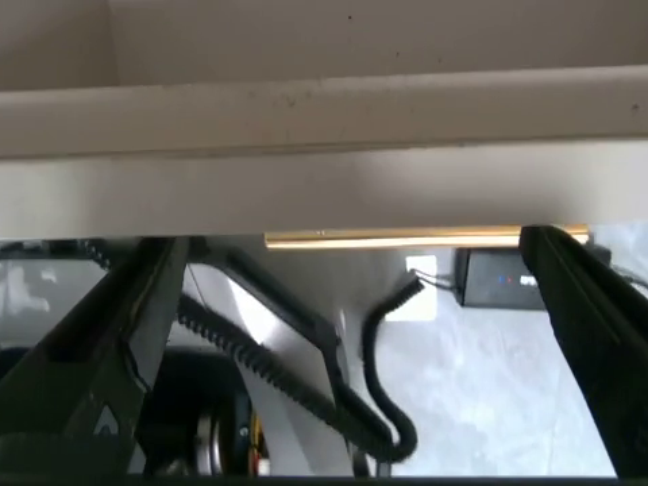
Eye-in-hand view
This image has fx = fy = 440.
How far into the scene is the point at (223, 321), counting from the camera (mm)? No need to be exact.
448 mm.
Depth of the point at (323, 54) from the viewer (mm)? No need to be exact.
258 mm.
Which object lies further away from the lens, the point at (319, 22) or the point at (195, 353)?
The point at (195, 353).
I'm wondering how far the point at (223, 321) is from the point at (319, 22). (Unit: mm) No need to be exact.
301 mm.
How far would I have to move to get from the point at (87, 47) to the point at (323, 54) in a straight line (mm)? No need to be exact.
126 mm.
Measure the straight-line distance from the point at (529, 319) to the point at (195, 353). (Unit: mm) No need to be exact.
520 mm.
